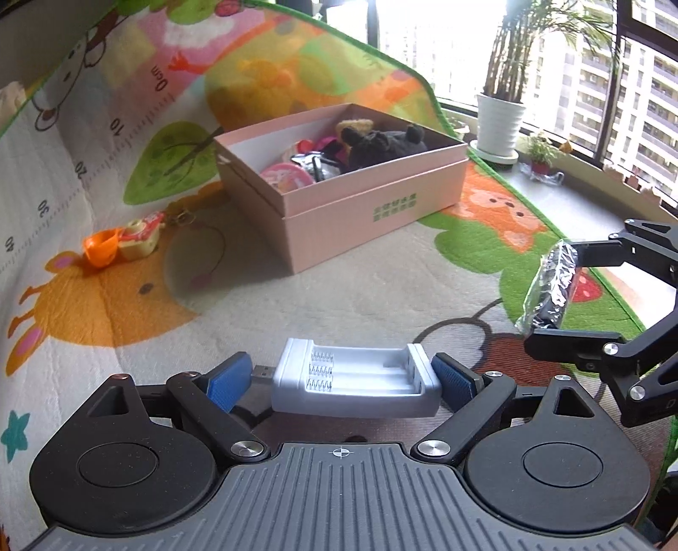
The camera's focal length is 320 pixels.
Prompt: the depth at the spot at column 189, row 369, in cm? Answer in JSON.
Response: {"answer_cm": 18.4}

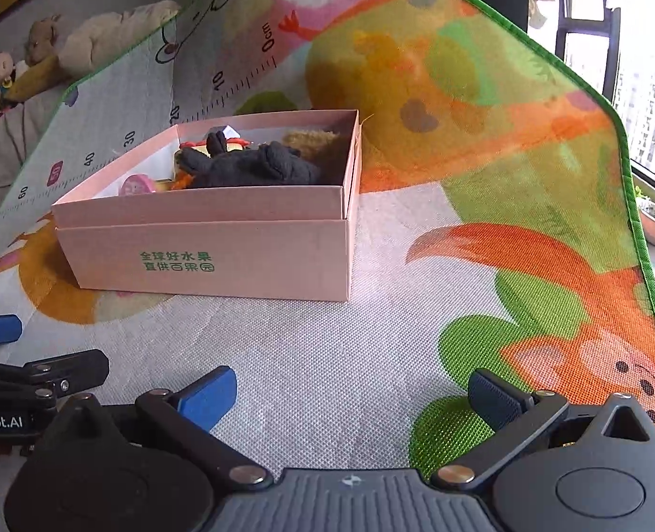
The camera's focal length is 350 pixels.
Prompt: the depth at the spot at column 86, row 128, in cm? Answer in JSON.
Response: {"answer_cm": 56.0}

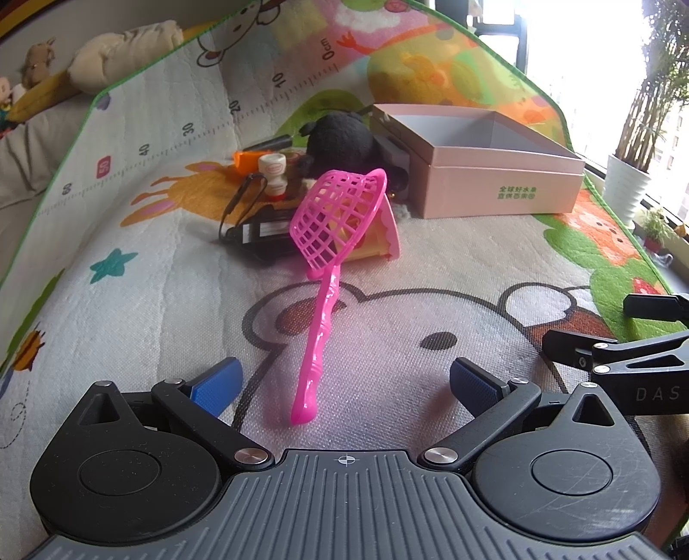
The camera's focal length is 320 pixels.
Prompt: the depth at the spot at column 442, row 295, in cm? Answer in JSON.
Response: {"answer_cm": 20.2}

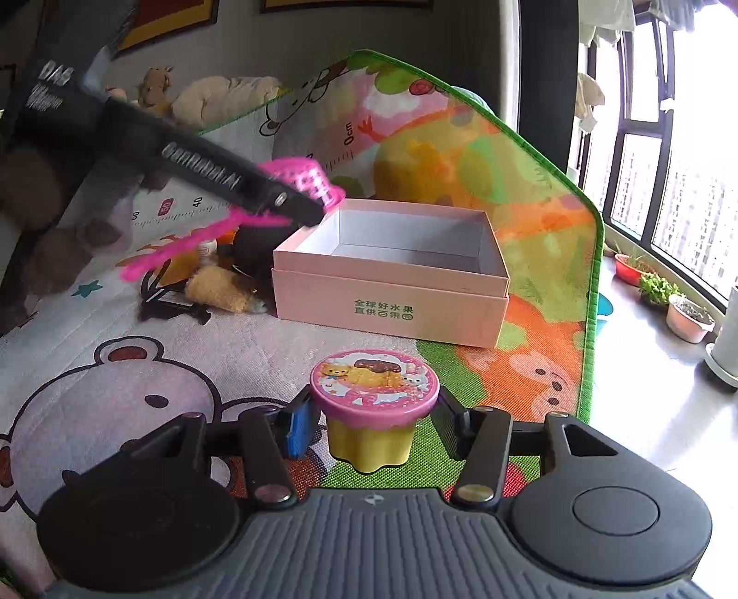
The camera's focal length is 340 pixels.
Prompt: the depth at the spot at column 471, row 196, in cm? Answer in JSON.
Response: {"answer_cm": 46.4}

